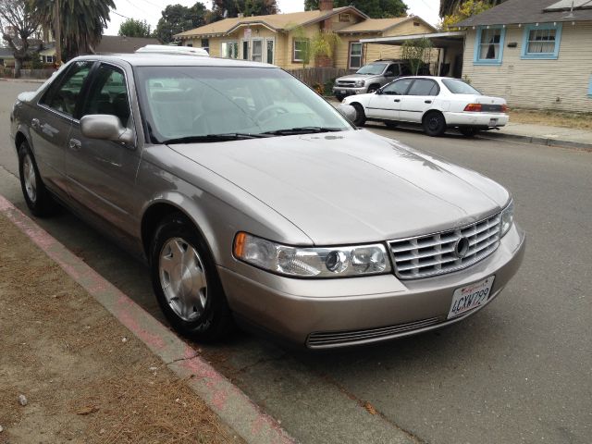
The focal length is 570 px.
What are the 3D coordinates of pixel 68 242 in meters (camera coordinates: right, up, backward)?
(-2.00, -0.18, -5.06)

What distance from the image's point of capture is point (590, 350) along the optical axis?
339 cm

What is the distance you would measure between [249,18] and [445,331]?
35566mm

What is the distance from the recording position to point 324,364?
125 inches

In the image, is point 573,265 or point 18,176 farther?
point 18,176

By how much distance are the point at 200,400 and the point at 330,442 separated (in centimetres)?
62

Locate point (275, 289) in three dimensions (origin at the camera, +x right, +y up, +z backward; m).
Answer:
(-0.09, -0.31, -2.60)

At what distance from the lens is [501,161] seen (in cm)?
1009

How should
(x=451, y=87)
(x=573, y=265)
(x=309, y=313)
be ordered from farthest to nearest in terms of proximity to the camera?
1. (x=451, y=87)
2. (x=573, y=265)
3. (x=309, y=313)

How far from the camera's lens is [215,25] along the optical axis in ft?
132

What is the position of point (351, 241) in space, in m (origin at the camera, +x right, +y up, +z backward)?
(0.26, -0.09, -2.62)

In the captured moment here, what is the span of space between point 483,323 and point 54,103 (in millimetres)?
3982

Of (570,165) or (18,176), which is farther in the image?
(570,165)

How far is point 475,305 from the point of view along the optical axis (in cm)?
306

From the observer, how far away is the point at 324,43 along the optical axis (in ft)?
101

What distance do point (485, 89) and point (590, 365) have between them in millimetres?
21485

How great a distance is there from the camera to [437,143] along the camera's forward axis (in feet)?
41.2

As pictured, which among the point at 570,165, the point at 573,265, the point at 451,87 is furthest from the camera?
the point at 451,87

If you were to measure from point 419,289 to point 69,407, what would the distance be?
5.54ft

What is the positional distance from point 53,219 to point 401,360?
399 cm

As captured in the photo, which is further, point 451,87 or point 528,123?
point 528,123

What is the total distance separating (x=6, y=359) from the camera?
2992mm

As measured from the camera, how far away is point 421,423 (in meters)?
2.69
